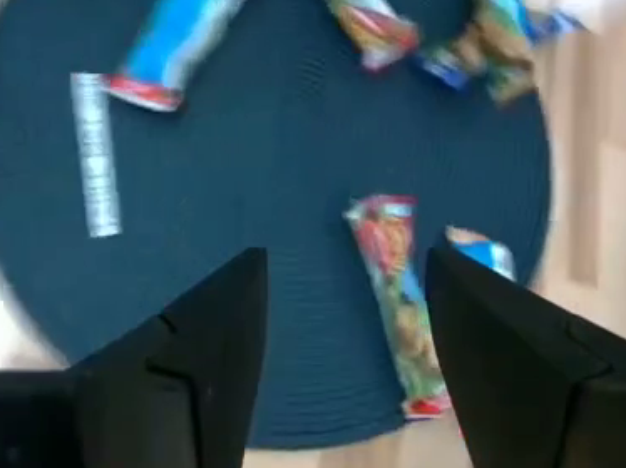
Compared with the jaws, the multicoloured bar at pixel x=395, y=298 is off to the right.
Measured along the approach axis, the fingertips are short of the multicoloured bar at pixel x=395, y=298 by 0.175 m.
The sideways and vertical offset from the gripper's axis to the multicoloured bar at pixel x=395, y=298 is 0.044 m right and 0.117 m down.
